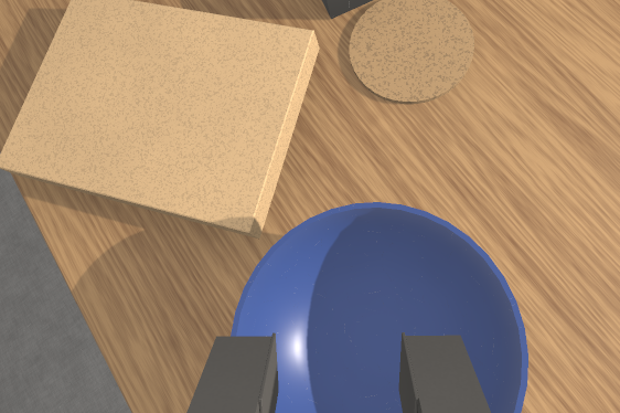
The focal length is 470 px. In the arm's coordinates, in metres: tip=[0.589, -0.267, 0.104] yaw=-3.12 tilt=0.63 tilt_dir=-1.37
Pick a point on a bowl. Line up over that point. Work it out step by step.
Bowl: at (359, 318)
Where the gripper would land if lowered vertically: (376, 338)
Offset right in the image ≈ -0.011 m
Offset up in the image ≈ 0.012 m
Image right, in the arm's axes = (cos(yaw), sin(yaw)) = (cos(-3.12), sin(-3.12)) = (-1.000, -0.022)
Image up, in the arm's axes = (-sin(yaw), cos(yaw)) = (0.022, -1.000)
Move = offset right × image right + offset up × image up = -0.011 × (-1.000, -0.022) + 0.012 × (0.022, -1.000) = (0.011, -0.012) m
Target = tip + move = (0.589, -0.267) + (0.011, -0.012) = (0.600, -0.279) m
Length of the move = √(0.011² + (-0.012)²) = 0.016 m
Lined up to begin with (within 0.02 m)? 0.016 < 0.02, so yes
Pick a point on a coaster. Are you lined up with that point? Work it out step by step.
Coaster: at (412, 48)
Where the gripper would land if lowered vertically: (376, 338)
Offset right in the image ≈ 0.030 m
Offset up in the image ≈ 0.198 m
Image right, in the arm's axes = (cos(yaw), sin(yaw)) = (cos(-3.12), sin(-3.12)) = (-1.000, -0.022)
Image up, in the arm's axes = (-sin(yaw), cos(yaw)) = (0.022, -1.000)
Move = offset right × image right + offset up × image up = 0.030 × (-1.000, -0.022) + 0.198 × (0.022, -1.000) = (-0.026, -0.199) m
Target = tip + move = (0.589, -0.267) + (-0.026, -0.199) = (0.563, -0.466) m
Length of the move = √((-0.026)² + (-0.199)²) = 0.201 m
Lined up (within 0.02 m)? 0.201 ≥ 0.02, so no
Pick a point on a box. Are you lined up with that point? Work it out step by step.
Box: at (164, 109)
Where the gripper would land if lowered vertically: (376, 338)
Offset right in the image ≈ -0.142 m
Offset up in the image ≈ 0.153 m
Image right, in the arm's axes = (cos(yaw), sin(yaw)) = (cos(-3.12), sin(-3.12)) = (-1.000, -0.022)
Image up, in the arm's axes = (-sin(yaw), cos(yaw)) = (0.022, -1.000)
Move = offset right × image right + offset up × image up = -0.142 × (-1.000, -0.022) + 0.153 × (0.022, -1.000) = (0.145, -0.150) m
Target = tip + move = (0.589, -0.267) + (0.145, -0.150) = (0.734, -0.417) m
Length of the move = √(0.145² + (-0.150)²) = 0.209 m
Lined up (within 0.02 m)? 0.209 ≥ 0.02, so no
